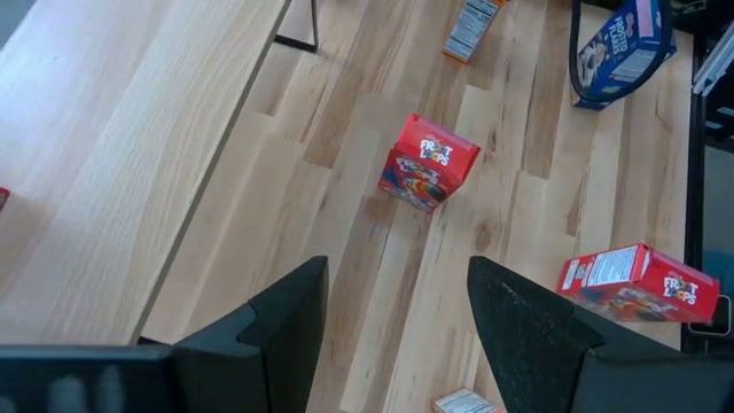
Is the red fruit-loop box at pixel (627,281) beyond where the jaws end up after a 50 cm advance along their pointing direction? Return a boolean. -> false
Before grasping the red fruit-loop box at pixel (627,281), should you move the gripper right? Return a boolean. -> true
